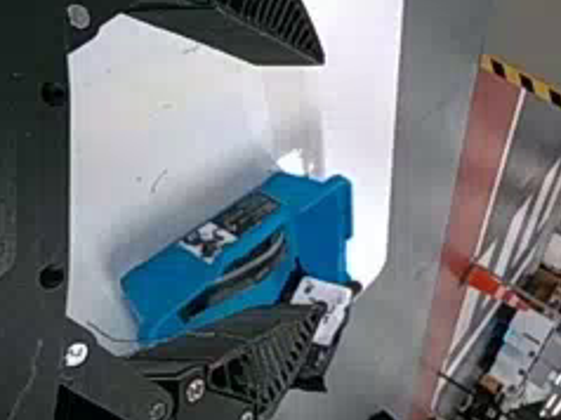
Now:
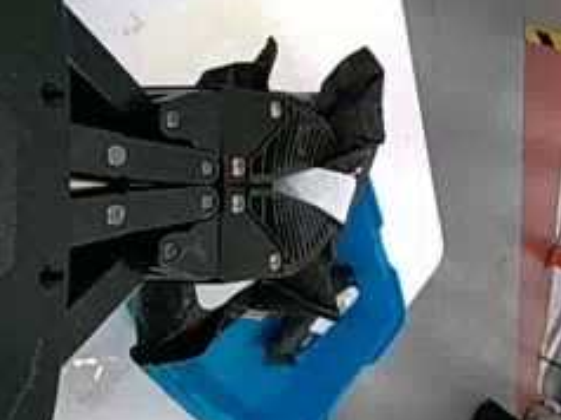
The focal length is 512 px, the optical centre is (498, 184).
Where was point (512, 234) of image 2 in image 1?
[434, 249]
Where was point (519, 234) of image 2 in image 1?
[441, 251]
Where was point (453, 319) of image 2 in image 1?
[362, 326]
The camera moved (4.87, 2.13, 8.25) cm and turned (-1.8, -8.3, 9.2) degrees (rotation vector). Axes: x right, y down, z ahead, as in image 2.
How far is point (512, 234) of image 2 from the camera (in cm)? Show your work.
Same point in image 1: (434, 249)
Lens distortion: small
Corrected for the turn = (434, 249) rotated by (1.8, 8.3, -9.2) degrees = (518, 236)
Disparity in x = 518 - 512 = 6 px, too small to triangulate
Depth by eye ~ 397.6 cm
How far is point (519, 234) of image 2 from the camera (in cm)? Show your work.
Same point in image 1: (441, 251)
Lens distortion: small
Corrected for the turn = (441, 251) rotated by (1.8, 8.3, -9.2) degrees = (525, 237)
Disparity in x = 525 - 519 = 6 px, too small to triangulate
Depth by eye ~ 414.2 cm
